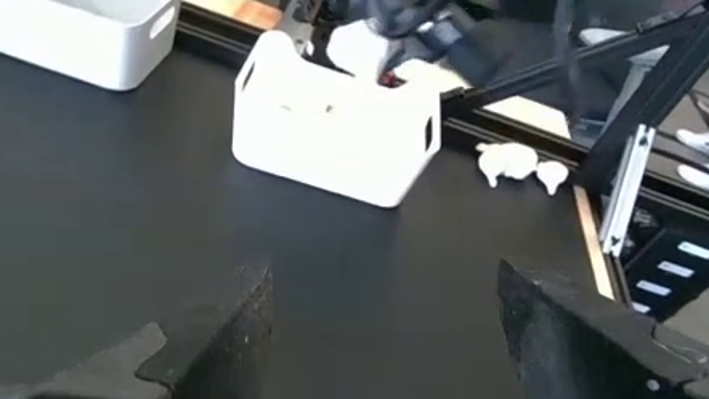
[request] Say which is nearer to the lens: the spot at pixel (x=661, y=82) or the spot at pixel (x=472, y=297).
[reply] the spot at pixel (x=472, y=297)
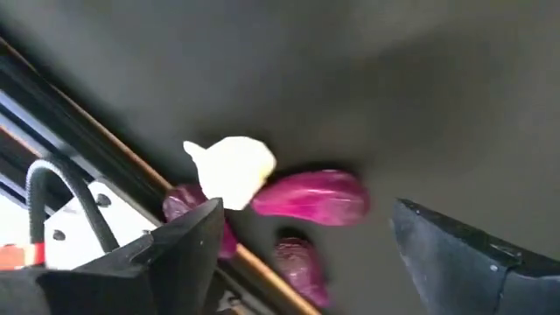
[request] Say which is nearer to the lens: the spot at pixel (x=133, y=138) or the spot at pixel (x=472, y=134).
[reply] the spot at pixel (x=472, y=134)
